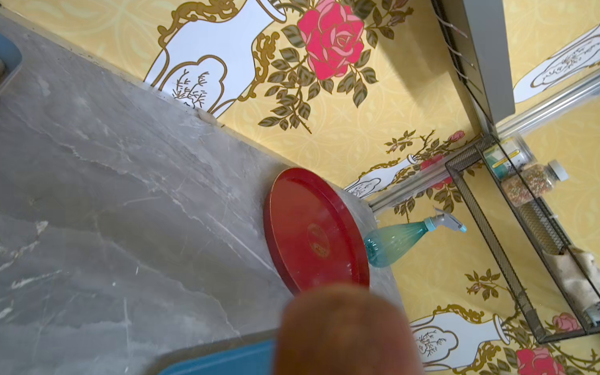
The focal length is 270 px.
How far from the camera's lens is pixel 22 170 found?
0.27 meters

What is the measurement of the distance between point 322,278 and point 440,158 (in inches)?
21.41

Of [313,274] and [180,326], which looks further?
[313,274]

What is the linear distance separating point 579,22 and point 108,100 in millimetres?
819

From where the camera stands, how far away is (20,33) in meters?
0.32

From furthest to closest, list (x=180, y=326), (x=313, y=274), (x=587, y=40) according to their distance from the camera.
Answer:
1. (x=587, y=40)
2. (x=313, y=274)
3. (x=180, y=326)

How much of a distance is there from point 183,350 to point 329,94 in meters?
0.45

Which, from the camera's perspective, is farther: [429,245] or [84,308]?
[429,245]

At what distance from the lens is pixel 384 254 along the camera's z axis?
66.1cm

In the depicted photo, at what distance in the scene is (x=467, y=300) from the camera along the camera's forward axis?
67.6 centimetres

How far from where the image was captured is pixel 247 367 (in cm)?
31.7

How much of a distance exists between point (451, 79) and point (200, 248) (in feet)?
1.87

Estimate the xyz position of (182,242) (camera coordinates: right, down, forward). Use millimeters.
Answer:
(-143, 64, 342)

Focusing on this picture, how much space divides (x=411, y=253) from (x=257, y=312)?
61.1 centimetres

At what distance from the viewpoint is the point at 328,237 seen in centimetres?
58.6

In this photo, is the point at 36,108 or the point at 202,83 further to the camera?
the point at 202,83

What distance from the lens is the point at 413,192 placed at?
2.811 feet

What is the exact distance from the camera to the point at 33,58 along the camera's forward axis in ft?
1.05

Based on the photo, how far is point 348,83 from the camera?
1.680 feet

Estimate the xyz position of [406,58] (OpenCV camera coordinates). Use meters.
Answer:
(0.202, -0.226, 0.492)

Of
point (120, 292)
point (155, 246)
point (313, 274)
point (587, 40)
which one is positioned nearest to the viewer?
point (120, 292)

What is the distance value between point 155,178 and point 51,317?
0.17m

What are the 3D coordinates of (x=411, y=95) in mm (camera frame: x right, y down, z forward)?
(243, -185, 565)
